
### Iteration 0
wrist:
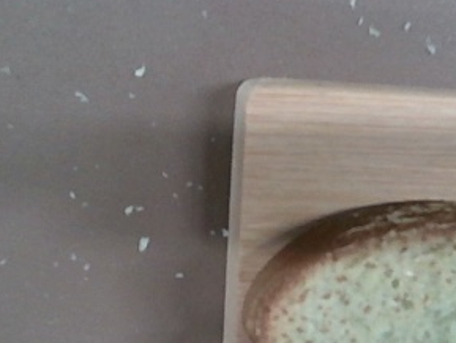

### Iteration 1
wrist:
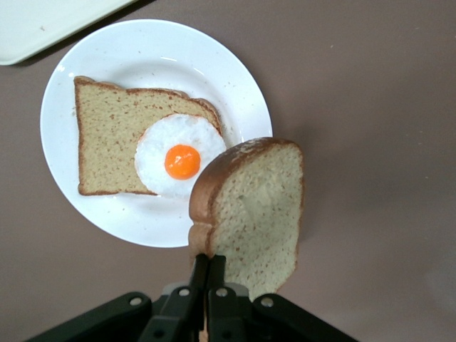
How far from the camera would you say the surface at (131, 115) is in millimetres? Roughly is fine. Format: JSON {"estimate_mm": 261}
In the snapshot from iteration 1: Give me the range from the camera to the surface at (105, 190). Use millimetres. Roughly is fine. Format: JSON {"estimate_mm": 281}
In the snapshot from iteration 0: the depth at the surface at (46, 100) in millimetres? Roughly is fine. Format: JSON {"estimate_mm": 156}
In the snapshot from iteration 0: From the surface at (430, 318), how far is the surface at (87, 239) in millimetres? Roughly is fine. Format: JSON {"estimate_mm": 91}
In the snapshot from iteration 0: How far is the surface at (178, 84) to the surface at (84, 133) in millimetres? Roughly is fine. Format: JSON {"estimate_mm": 27}
